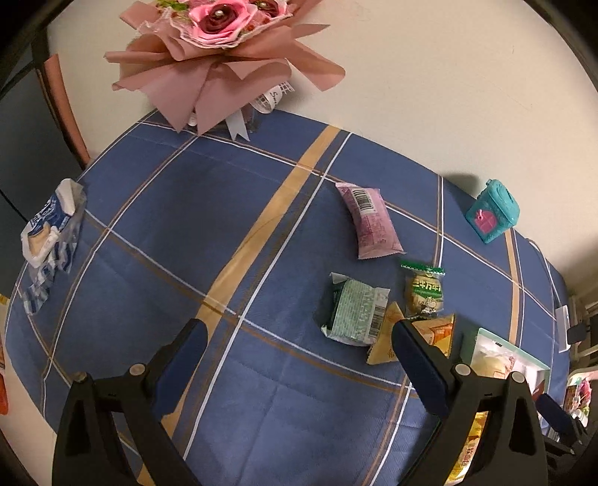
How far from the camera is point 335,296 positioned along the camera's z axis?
231mm

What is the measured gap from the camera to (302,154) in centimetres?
33.9

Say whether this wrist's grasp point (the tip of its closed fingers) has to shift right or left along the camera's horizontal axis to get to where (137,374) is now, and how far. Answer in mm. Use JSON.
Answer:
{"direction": "left", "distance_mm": 56}

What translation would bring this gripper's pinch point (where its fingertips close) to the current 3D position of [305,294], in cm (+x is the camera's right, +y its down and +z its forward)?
(0.9, 0.5, 11.1)

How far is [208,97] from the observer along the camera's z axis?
22.9 centimetres

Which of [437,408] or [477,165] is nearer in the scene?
[437,408]

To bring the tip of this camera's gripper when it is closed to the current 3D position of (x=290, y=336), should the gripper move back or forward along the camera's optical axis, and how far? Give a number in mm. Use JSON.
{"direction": "forward", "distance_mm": 90}

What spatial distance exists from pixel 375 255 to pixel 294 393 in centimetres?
17.5

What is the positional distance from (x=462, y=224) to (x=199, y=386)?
448mm

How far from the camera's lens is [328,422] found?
18.4cm

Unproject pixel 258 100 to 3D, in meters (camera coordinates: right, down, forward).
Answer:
(-0.052, -0.204, 0.248)

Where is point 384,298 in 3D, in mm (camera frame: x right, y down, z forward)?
(89, 43, 221)

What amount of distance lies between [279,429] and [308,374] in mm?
65

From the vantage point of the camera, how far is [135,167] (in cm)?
29.7

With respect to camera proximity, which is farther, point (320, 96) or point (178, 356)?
point (320, 96)

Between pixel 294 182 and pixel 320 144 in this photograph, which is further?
pixel 320 144

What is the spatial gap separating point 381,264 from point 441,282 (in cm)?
9.7

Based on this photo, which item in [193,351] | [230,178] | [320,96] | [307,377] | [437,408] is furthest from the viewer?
[320,96]

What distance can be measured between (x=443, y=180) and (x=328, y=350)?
386 mm

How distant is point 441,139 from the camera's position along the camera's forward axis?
0.317 metres

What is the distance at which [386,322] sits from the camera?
21.5 centimetres

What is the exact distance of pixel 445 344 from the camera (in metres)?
0.195

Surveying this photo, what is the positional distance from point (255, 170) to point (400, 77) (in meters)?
0.290

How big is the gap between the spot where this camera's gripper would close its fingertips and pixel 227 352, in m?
0.117

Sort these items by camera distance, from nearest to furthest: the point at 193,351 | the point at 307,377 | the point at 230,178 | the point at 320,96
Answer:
the point at 193,351, the point at 307,377, the point at 230,178, the point at 320,96

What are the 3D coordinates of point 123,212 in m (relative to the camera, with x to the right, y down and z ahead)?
(-0.251, -0.063, 0.257)

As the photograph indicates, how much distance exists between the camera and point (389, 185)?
0.332m
